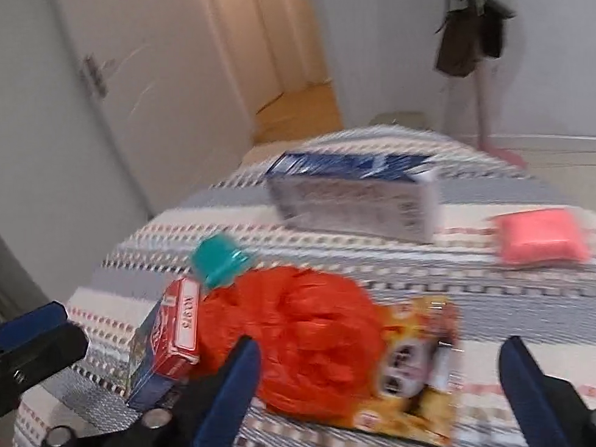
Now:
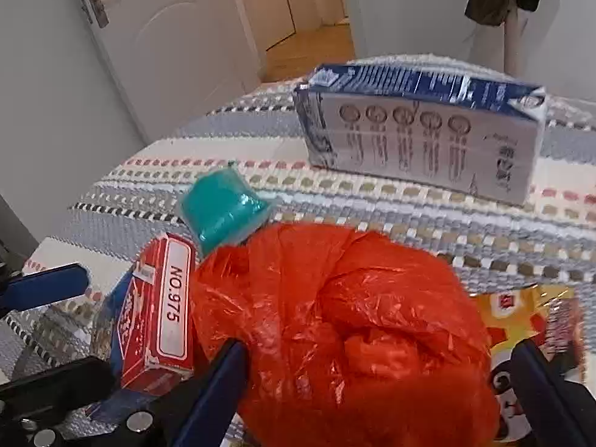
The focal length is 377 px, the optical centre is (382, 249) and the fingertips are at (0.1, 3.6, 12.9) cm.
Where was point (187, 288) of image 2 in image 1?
[195, 309]
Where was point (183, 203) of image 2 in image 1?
[192, 259]
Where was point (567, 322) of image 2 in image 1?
[444, 318]
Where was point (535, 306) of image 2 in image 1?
[425, 309]
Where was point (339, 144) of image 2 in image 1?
[301, 211]
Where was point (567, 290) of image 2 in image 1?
[447, 297]
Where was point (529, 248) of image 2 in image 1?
[433, 272]
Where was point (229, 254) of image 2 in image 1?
[223, 286]
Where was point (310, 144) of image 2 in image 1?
[281, 211]
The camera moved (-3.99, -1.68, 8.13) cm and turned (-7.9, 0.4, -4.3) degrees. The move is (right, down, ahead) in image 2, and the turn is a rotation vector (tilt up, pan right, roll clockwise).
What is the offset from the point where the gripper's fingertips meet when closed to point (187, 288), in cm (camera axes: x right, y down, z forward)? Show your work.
Same point in image 1: (195, 309)
Lens distortion: large, but it has little effect on this depth
With the camera's turn undone = (195, 309) rotated by (7.9, -0.4, 4.3) degrees = (192, 243)
Shift in y = 243 - 288 = -45 px
Pixels from centre = 243 - 249 = -6 px
Depth = (focal length · move down - pixels from centre · move ahead) / shift = (377 · (-1.68) - (-6) · 8.13) / (-45) = (-633.36 - (-48.78)) / (-45) = -584.58 / (-45) = 13.0 cm
Right of the camera ≈ -7.5 cm
Down from the camera ≈ 1.5 cm
From the fingertips = (right, down, depth) - fingertips = (-7.5, 1.5, 13.0) - (0.1, 3.6, 12.9) = (-7.6, -2.1, 0.1) cm
Would closing now pinch that exact spot? no
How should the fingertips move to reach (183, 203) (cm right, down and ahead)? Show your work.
Same point in image 1: (192, 259)
Lens distortion: too large to triangulate
Depth ≈ 19.3 cm
Right of the camera ≈ -11.4 cm
Down from the camera ≈ -2.6 cm
From the fingertips = (right, down, depth) - fingertips = (-11.4, -2.6, 19.3) - (0.1, 3.6, 12.9) = (-11.5, -6.2, 6.4) cm
Would closing now pinch that exact spot? no
